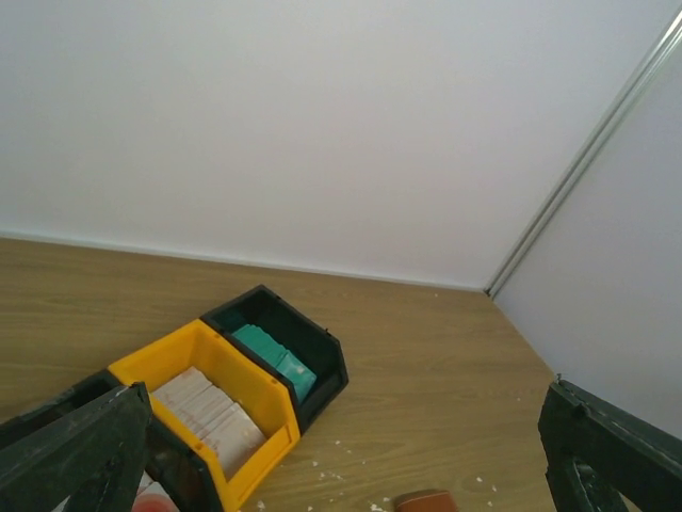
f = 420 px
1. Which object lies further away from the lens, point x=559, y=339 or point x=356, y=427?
Point x=559, y=339.
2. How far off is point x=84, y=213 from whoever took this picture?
~24.9 inches.
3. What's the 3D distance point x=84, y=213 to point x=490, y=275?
~34.8 inches.
